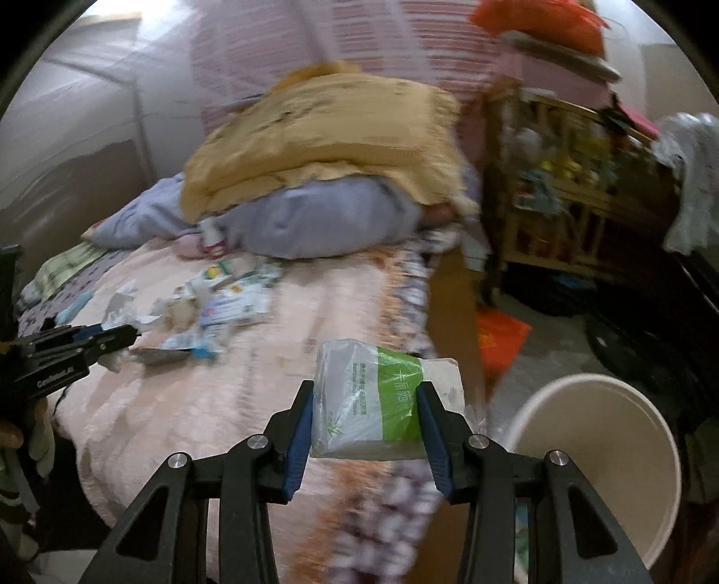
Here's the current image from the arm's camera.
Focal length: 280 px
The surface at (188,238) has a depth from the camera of 0.609 m.
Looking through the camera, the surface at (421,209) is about 0.401 m away.
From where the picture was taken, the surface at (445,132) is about 0.445 m away.
